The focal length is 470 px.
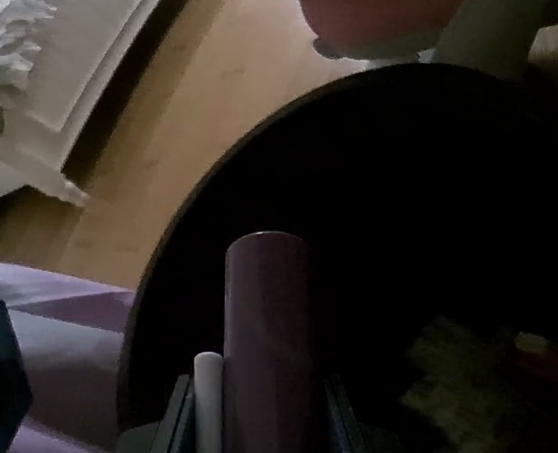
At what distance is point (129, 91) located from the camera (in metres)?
2.000

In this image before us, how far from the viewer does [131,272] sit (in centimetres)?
128.7

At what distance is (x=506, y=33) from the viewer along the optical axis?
284 mm

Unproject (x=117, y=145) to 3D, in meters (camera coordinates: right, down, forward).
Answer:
(-0.636, -0.333, 1.788)

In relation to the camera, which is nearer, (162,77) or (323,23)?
(323,23)

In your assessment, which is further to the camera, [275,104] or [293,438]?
[275,104]

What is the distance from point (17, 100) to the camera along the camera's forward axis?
1.524 meters

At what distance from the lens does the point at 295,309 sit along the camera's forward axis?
0.120m

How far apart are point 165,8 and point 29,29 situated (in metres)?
0.962

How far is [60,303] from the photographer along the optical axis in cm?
36.4

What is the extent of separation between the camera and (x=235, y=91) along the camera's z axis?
1.396 meters

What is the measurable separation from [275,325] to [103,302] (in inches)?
13.39

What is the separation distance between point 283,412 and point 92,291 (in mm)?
361

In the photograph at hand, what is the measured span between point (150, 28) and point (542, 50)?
2.058 meters

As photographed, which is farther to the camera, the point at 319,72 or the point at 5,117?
the point at 5,117

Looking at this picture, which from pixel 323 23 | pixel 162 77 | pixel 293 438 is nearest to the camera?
pixel 293 438

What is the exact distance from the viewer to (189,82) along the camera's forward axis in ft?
5.363

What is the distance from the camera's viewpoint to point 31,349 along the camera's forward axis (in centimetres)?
27.7

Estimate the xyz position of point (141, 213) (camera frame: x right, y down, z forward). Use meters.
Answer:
(-0.422, -0.045, 1.411)

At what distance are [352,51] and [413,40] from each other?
0.097 m

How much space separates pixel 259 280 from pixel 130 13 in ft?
6.978

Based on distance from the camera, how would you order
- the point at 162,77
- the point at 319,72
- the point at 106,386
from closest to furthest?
1. the point at 106,386
2. the point at 319,72
3. the point at 162,77

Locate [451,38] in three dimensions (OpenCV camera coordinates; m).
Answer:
(0.131, -0.146, 0.325)
